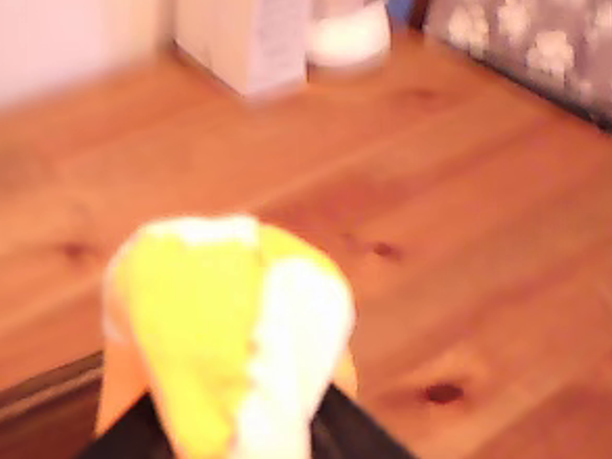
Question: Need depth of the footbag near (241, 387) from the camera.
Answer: around 9.3 centimetres

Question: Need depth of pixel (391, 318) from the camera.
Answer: around 49.4 centimetres

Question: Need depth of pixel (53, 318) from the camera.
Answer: around 47.1 centimetres

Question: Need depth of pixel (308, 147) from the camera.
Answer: around 60.4 centimetres

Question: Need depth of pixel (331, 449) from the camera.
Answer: around 10.1 centimetres

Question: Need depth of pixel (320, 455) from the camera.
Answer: around 10.0 centimetres

